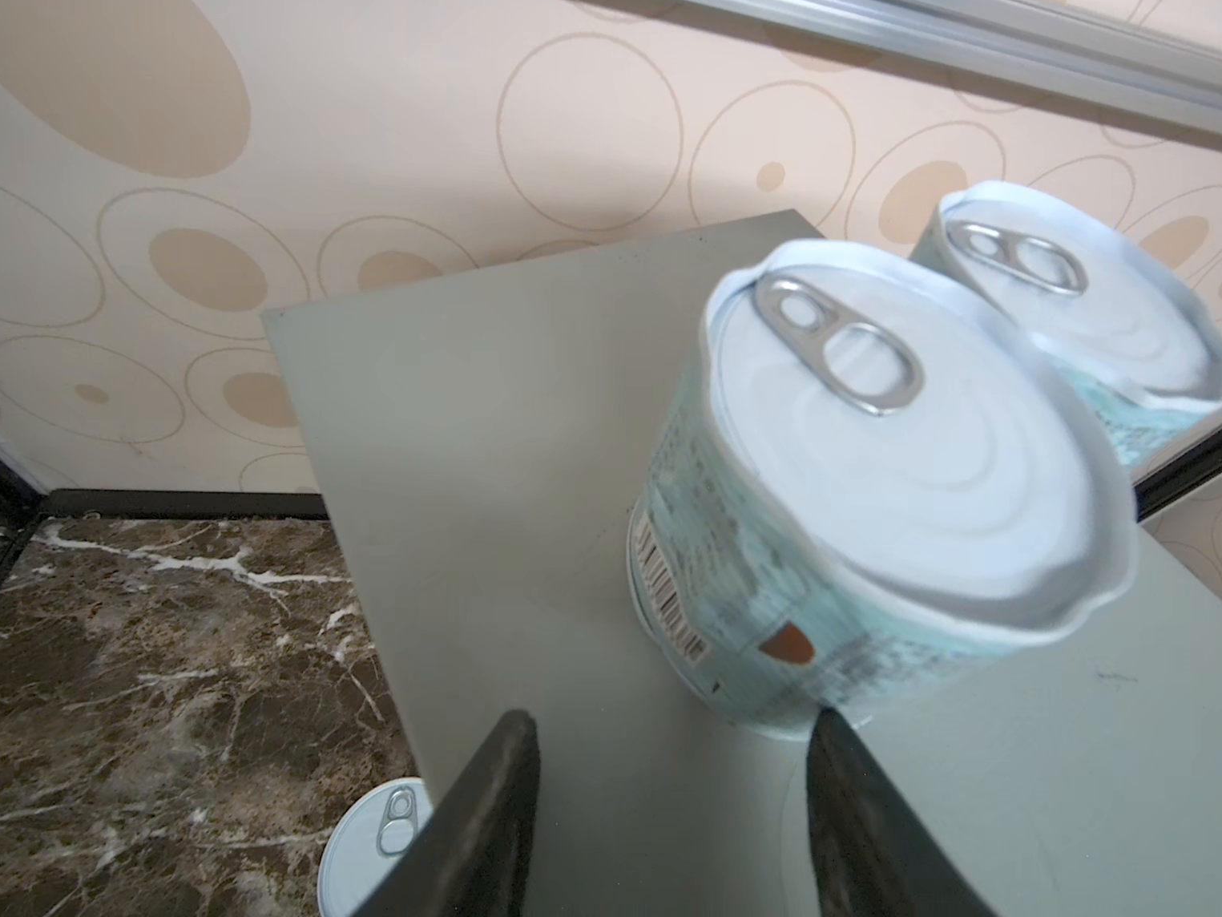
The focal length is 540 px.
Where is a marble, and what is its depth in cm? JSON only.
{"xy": [151, 738], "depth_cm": 36.0}
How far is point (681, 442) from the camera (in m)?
0.088
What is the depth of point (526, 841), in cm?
8.6
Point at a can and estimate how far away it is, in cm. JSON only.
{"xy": [882, 518], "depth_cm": 7.6}
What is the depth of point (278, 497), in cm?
48.9
